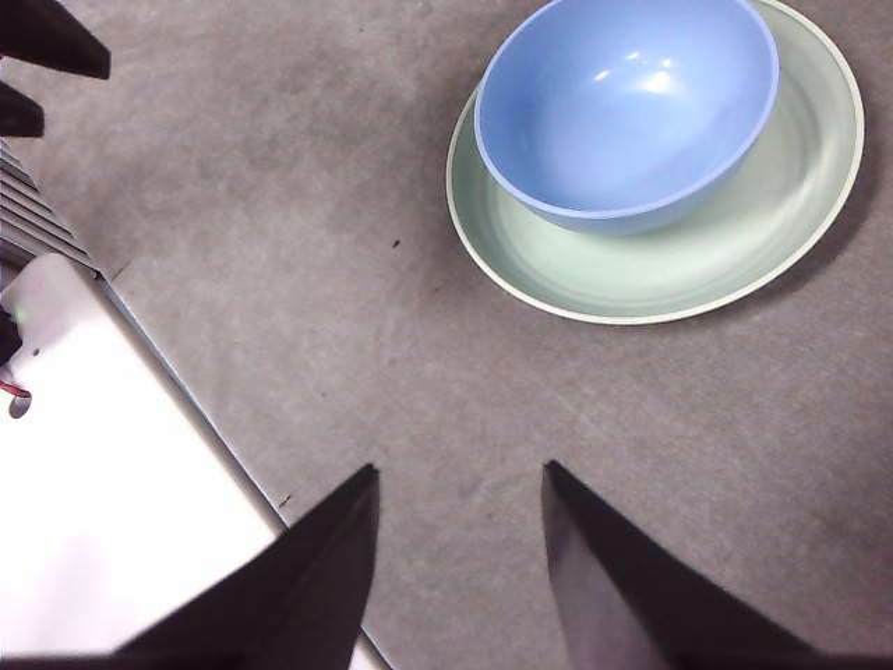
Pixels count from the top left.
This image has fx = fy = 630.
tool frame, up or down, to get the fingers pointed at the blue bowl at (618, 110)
Up.
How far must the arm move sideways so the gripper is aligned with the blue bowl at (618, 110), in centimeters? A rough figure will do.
Right 9 cm.
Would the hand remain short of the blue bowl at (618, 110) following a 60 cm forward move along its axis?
No.
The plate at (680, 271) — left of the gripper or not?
No.
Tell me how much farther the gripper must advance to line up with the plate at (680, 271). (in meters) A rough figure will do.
About 0.19 m.
